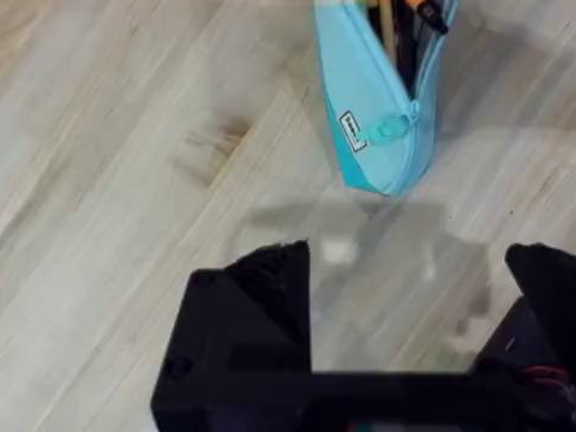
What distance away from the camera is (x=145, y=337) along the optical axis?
41.2cm

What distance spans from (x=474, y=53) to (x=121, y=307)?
1.318 ft

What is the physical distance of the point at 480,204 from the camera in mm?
387

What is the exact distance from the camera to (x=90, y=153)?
1.394 ft

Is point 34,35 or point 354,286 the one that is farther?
point 34,35

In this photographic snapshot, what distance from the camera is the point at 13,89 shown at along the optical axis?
435 millimetres

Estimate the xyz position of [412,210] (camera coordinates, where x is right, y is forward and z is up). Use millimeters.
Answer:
(113, 393, 5)

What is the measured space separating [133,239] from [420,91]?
285 mm

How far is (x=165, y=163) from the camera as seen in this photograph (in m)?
0.417

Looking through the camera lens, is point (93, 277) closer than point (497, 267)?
No

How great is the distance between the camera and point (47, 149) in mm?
429

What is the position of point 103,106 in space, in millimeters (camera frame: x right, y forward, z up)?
(-174, 425, 104)

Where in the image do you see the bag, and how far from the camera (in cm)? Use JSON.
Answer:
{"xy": [373, 120], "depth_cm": 33.3}

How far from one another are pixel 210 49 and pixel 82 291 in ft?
0.842

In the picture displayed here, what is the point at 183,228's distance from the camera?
0.413 m

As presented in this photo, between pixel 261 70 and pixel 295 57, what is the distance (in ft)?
0.114

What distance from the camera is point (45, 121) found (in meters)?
0.430
